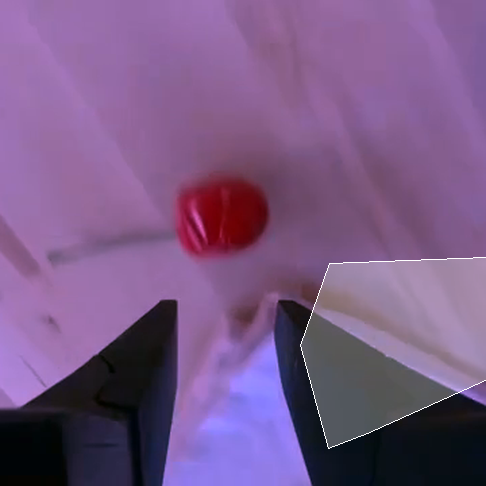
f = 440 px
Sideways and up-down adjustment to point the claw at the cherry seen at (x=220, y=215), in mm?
left 3 millimeters, up 22 millimeters
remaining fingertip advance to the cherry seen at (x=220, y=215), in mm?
23 millimeters
